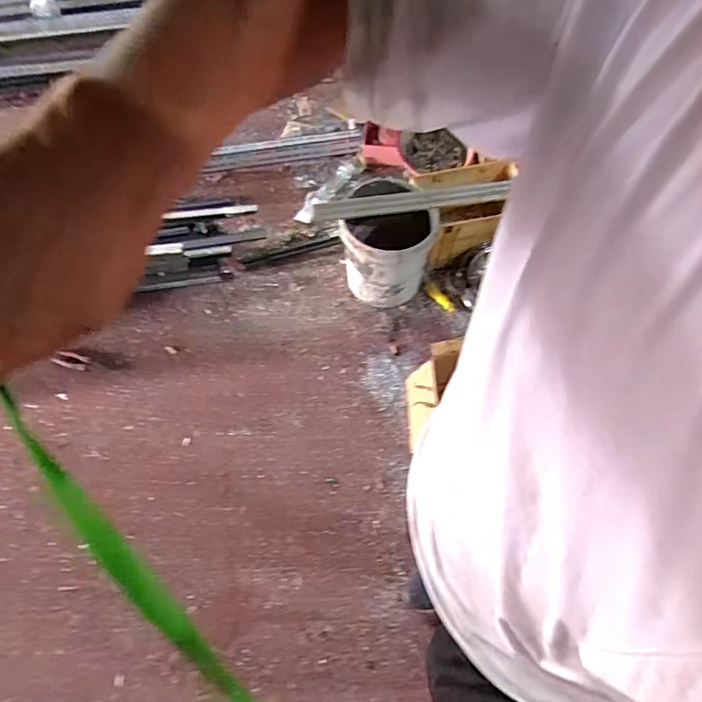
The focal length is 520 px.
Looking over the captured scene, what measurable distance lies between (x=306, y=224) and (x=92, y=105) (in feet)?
5.66

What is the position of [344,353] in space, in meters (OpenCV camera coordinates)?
(-0.021, 0.007, 1.664)

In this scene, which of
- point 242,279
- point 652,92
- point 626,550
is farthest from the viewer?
point 242,279

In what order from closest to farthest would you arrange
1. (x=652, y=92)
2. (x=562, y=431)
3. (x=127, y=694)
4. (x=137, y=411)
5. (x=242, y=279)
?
(x=652, y=92), (x=562, y=431), (x=127, y=694), (x=137, y=411), (x=242, y=279)

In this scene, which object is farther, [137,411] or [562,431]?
[137,411]

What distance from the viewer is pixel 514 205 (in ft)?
1.04

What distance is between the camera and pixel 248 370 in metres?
1.62

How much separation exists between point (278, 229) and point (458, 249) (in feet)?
2.21

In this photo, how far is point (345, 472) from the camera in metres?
1.48

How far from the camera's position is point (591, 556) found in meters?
0.28

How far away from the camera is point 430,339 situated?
169.3 cm

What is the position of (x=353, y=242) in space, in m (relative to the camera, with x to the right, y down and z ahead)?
(0.006, -0.304, 1.451)

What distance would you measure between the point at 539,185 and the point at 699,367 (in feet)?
0.46

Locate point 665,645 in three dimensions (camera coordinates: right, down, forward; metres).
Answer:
(0.144, 0.135, 0.237)

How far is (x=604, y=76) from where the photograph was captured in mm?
232

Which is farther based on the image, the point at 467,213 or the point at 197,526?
the point at 467,213

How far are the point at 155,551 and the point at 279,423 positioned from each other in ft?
1.55

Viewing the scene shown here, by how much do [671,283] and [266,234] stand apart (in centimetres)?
174.6

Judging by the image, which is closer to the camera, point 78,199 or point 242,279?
point 78,199

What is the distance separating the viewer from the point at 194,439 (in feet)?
4.99

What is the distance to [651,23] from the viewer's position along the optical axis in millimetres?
211

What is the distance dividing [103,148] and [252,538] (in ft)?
4.31

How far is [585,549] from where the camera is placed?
283mm
